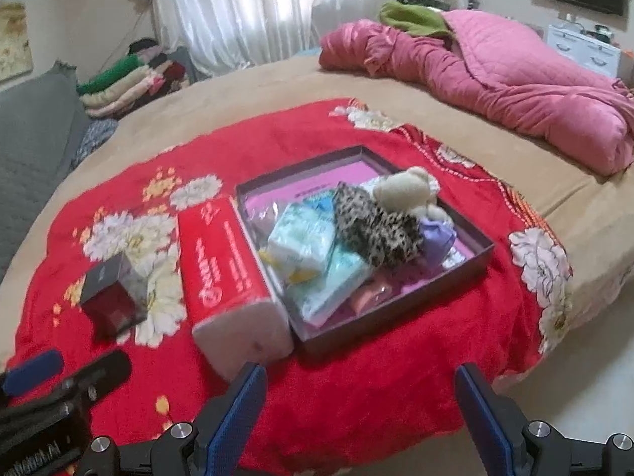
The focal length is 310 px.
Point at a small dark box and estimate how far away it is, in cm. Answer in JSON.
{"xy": [114, 290], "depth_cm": 28.1}
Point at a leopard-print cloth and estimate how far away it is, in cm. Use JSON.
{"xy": [384, 238], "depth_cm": 28.0}
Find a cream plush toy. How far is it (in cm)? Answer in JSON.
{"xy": [410, 191], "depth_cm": 30.0}
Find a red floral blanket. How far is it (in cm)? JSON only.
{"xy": [359, 406], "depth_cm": 25.9}
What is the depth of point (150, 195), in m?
0.510
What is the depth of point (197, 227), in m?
0.280
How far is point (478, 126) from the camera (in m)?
0.623
